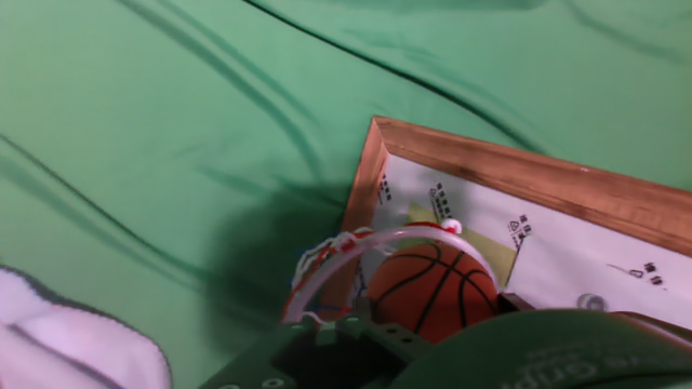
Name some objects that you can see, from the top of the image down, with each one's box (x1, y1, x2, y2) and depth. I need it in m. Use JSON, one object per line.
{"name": "wooden frame", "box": [321, 117, 692, 307], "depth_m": 0.244}
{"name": "white cloth", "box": [0, 267, 171, 389], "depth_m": 0.416}

